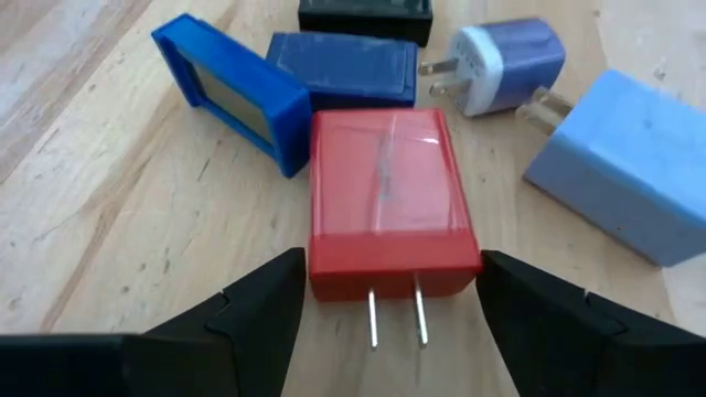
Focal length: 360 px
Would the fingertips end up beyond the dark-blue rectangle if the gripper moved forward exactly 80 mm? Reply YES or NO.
YES
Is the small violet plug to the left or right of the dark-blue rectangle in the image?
right
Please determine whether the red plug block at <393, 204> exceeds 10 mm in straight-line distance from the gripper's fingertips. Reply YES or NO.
YES
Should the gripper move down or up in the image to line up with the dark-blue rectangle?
up
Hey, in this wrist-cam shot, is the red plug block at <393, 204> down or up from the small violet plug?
down
